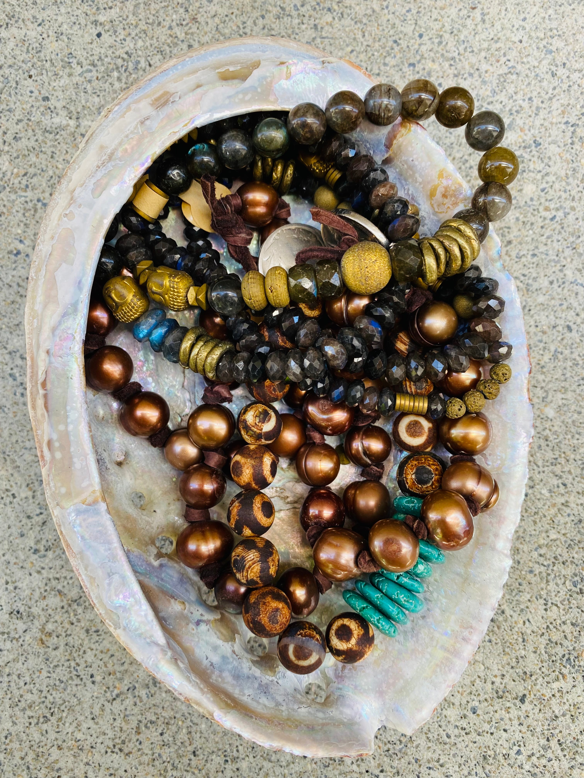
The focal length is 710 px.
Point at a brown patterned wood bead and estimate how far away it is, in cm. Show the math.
Location: (350, 637)
Edges: (342, 613), (356, 661)
Span in the image = √((356 - 342)² + (661 - 613)²) = 50 px
Real span ≈ 1.1 cm
Distance = focal length · real span / span in the image = 710 · 1.1 / 50 = 15.6 cm
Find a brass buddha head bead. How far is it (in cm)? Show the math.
Location: (125, 298)
Edges: (110, 278), (139, 316)
Span in the image = √((139 - 110)² + (316 - 278)²) = 48 px
Real span ≈ 1.1 cm
Distance = focal length · real span / span in the image = 710 · 1.1 / 48 = 16.3 cm
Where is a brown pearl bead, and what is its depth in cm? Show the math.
Location: (448, 520)
Edges: (434, 492), (460, 548)
Span in the image = √((460 - 434)² + (548 - 492)²) = 62 px
Real span ≈ 1.3 cm
Distance = focal length · real span / span in the image = 710 · 1.3 / 62 = 14.9 cm
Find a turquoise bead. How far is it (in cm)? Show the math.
Location: (396, 593)
Edges: (370, 575), (420, 609)
Span in the image = √((420 - 370)² + (609 - 575)²) = 60 px
Real span ≈ 1.4 cm
Distance = focal length · real span / span in the image = 710 · 1.4 / 60 = 16.6 cm
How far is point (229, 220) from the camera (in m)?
0.160
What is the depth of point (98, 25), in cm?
18.4
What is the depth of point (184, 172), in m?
0.160
